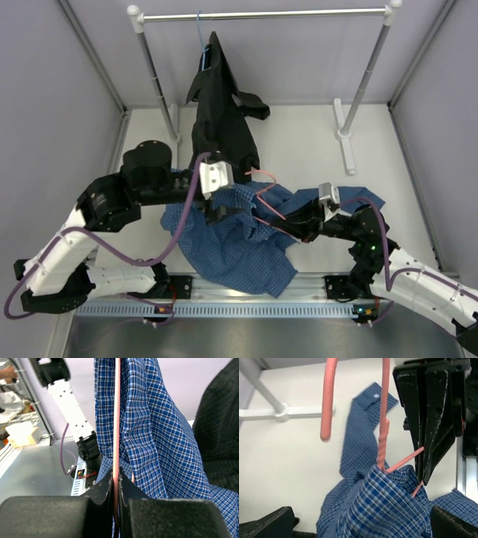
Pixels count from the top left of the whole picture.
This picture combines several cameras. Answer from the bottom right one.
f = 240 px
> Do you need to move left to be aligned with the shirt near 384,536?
No.
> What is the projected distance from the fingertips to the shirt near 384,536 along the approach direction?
Still 0.4 in.
